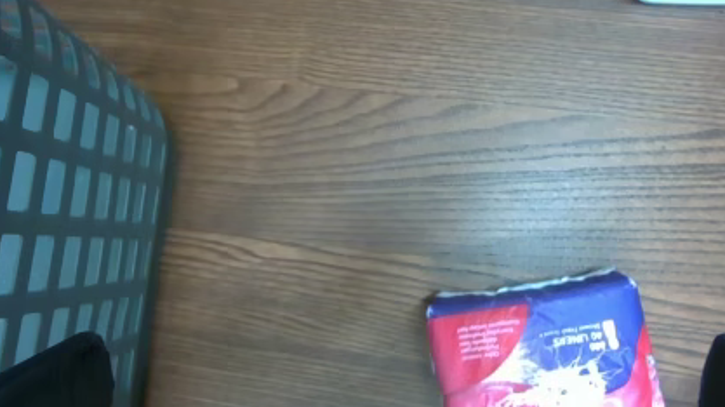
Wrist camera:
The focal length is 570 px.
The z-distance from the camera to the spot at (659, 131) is 16 inches.
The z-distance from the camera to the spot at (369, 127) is 17 inches.
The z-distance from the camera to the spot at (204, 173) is 18 inches.
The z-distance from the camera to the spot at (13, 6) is 10 inches.
